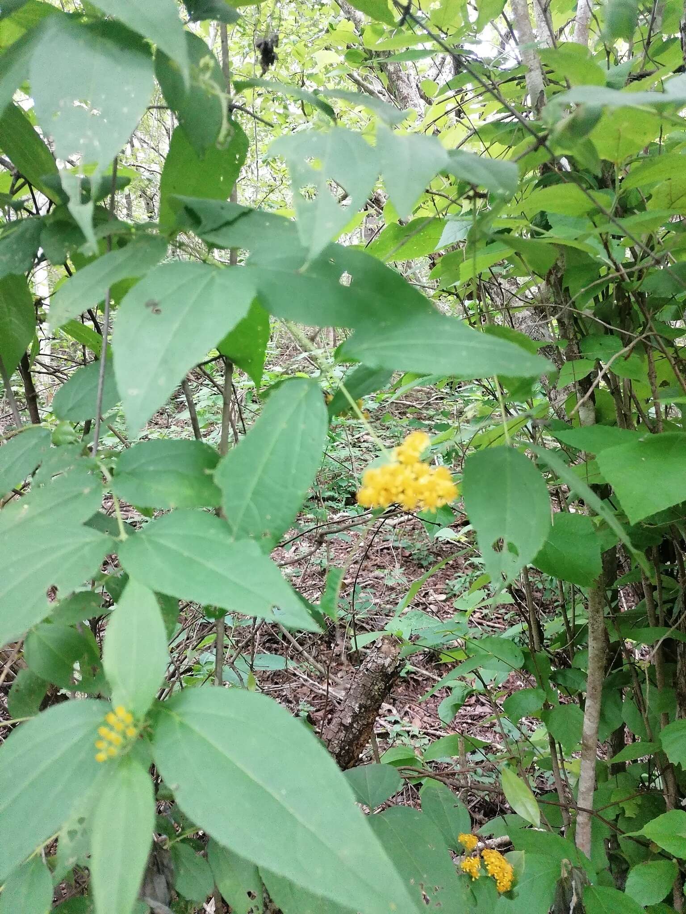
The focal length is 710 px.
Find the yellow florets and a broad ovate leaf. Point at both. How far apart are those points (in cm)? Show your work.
Yellow florets: pixel (407, 480), depth ≈ 31.9 cm
Broad ovate leaf: pixel (212, 568), depth ≈ 28.3 cm
Offset in the image plane ≈ 8.7 cm
Depth offset = 31.9 - 28.3 = 3.6 cm
Distance = √(offset in the image plane² + depth offset²) = √(8.7² + 3.6²) = 9.4 cm
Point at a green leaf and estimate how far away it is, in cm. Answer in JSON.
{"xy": [89, 98], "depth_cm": 29.8}
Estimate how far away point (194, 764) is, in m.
0.264
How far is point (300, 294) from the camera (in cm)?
31.5
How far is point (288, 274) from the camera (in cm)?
31.7
